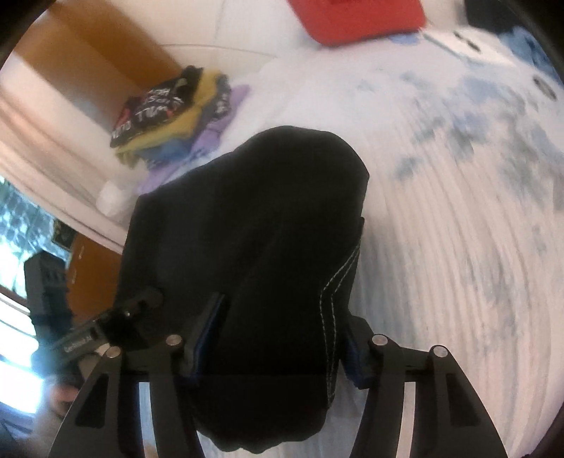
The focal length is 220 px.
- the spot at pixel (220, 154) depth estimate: 12.8 inches
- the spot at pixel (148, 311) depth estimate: 5.9 inches
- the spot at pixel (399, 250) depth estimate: 5.5 inches
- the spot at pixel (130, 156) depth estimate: 14.9 inches
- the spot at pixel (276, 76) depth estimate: 15.3 inches
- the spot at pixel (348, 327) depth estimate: 3.4 inches
